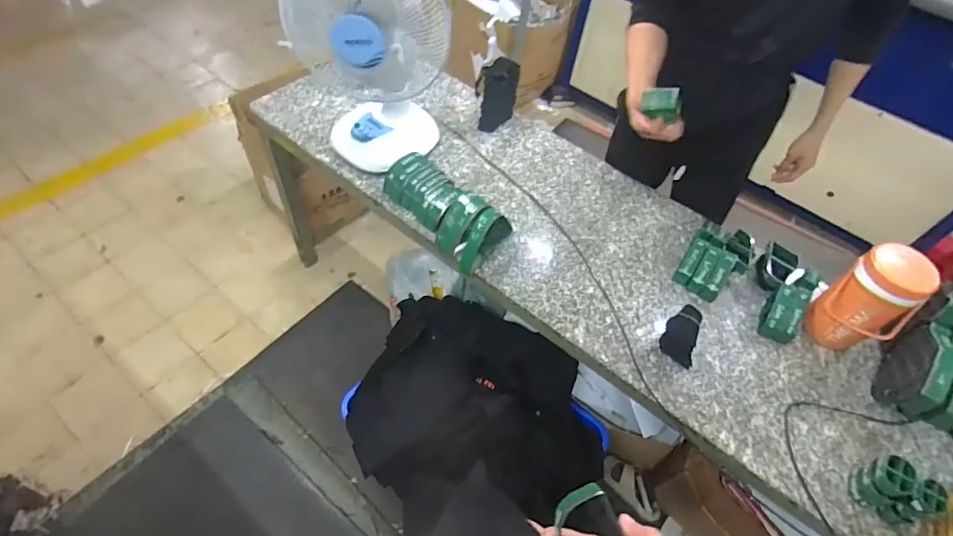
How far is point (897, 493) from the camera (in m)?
0.827
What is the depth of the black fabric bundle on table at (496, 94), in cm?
136.9
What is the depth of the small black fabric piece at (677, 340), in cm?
103.2
